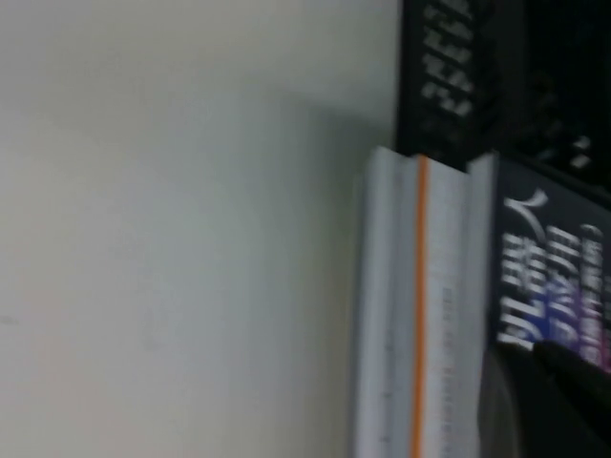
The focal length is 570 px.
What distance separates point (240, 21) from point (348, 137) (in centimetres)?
10.7

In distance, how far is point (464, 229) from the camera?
308 mm

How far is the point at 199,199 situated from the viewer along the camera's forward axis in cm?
32.7

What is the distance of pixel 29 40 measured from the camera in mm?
299

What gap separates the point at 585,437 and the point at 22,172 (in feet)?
0.89

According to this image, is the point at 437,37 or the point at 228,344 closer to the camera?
the point at 228,344

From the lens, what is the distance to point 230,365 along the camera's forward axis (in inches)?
12.04

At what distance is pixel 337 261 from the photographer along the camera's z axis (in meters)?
0.37

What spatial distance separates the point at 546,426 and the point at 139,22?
0.33 metres

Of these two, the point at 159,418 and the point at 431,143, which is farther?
the point at 431,143

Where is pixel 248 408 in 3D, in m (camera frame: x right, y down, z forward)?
(-0.028, 0.091, 0.305)

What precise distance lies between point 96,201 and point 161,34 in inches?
4.63

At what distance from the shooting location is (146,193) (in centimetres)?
31.0

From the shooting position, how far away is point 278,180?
0.36 m

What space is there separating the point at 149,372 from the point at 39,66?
16.6cm

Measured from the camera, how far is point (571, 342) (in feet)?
1.06

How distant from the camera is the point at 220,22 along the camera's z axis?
37.5 centimetres

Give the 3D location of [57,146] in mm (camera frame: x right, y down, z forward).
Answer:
(-122, -45, 291)

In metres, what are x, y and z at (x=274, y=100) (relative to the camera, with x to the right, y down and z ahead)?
(-0.018, -0.090, 0.381)

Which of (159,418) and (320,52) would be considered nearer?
(159,418)
